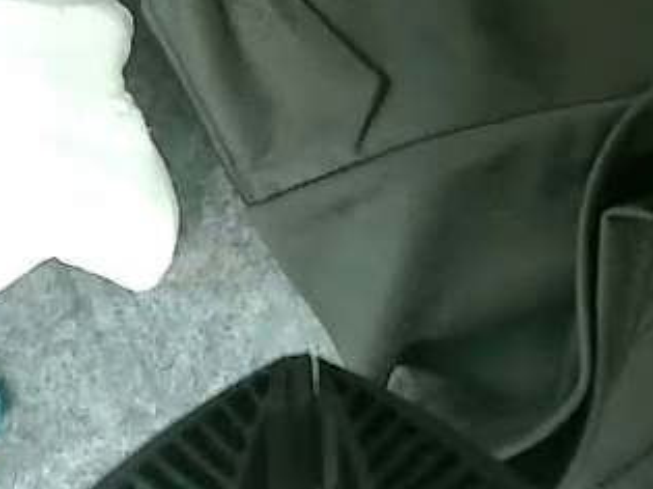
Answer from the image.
Input: Quick sanity check: point (349, 365) more than 20 inches out from the camera?
Output: No.
Input: the depth at point (183, 357), in inches?
Output: 8.7 inches.
Input: How much distance lies between point (647, 15) and point (349, 365), point to point, in inches?
Output: 3.9 inches.
Input: does point (627, 332) sit further than 3 inches away from the lens
Output: Yes.
